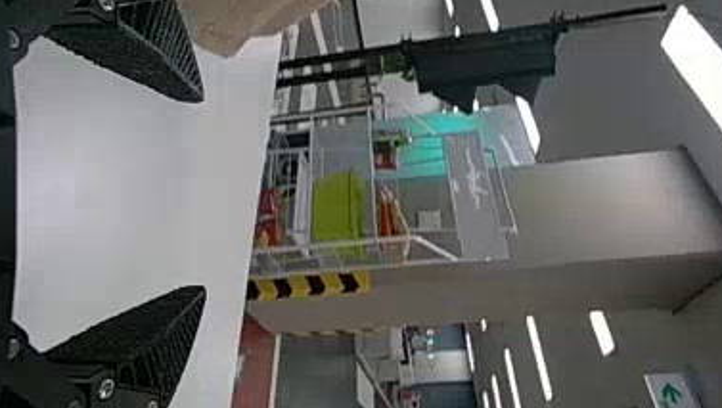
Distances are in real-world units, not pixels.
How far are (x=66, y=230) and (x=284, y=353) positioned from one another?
10.368 feet

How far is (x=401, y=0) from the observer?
31.127 feet

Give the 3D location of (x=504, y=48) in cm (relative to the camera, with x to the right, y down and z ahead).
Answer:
(73.3, -79.3, 208.5)

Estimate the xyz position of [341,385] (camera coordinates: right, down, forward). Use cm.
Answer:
(-24.1, 230.0, 531.9)

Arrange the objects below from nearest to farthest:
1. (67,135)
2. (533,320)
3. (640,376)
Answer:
(67,135)
(640,376)
(533,320)

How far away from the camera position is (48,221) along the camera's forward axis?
0.303 m

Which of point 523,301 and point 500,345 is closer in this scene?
point 523,301

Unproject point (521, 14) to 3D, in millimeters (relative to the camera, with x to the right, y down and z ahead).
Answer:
(1989, -2347, 5027)

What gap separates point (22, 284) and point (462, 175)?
6.127ft

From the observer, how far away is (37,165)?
297 mm

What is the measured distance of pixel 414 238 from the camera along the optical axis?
1614 millimetres

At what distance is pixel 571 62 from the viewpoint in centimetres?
399.7

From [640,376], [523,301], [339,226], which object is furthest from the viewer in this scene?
[640,376]

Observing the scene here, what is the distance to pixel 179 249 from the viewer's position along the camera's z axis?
469 millimetres

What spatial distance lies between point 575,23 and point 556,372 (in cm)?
482.4

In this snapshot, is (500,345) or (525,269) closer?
(525,269)

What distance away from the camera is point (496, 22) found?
6056mm

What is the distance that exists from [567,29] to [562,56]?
8.188 feet

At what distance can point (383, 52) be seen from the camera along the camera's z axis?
7.077 feet

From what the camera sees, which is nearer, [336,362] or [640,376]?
[640,376]

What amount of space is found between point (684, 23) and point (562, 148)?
2.249 m

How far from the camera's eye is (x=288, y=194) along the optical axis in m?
2.677

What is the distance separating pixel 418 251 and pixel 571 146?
9.095 ft
